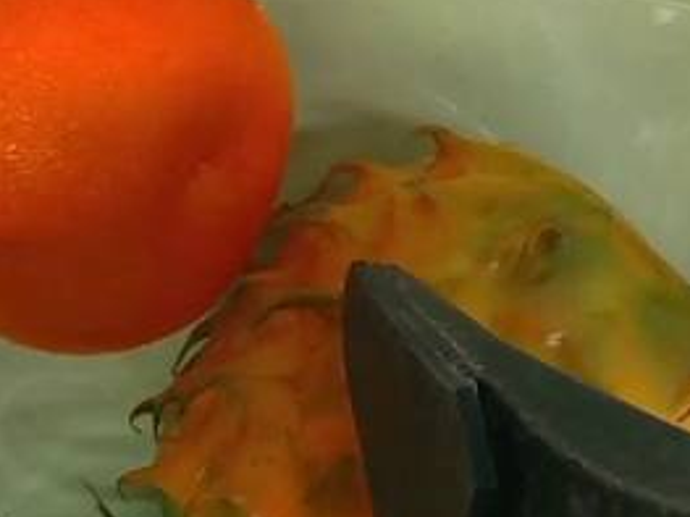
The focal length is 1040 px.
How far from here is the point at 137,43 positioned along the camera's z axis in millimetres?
154

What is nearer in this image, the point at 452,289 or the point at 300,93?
the point at 452,289

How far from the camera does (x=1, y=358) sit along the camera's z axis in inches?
9.18

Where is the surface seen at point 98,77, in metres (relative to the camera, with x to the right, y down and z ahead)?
(-0.037, -0.027, 0.151)

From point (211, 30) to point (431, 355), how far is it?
0.074 meters

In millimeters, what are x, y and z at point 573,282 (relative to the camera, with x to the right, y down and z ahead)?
(35, 3, 170)

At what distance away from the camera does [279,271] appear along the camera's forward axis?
0.592 feet

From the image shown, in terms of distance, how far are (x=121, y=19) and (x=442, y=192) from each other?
0.061 metres

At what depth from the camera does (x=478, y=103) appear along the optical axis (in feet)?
0.767

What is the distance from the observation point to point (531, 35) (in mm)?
231

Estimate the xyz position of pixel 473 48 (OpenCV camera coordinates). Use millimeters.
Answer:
(28, -46, 230)

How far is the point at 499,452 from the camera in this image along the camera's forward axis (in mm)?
92

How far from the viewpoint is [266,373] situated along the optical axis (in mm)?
171

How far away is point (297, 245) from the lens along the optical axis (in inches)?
7.13

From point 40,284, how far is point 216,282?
0.103 ft

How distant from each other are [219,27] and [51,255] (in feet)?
0.146

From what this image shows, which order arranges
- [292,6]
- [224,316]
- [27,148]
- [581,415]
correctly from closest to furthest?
[581,415]
[27,148]
[224,316]
[292,6]

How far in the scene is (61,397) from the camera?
0.238 m

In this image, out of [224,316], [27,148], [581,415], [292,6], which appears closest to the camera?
[581,415]

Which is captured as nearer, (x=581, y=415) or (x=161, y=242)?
(x=581, y=415)

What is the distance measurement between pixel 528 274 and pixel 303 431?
4.3 cm

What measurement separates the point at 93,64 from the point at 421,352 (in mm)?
72

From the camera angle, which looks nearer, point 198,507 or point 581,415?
point 581,415
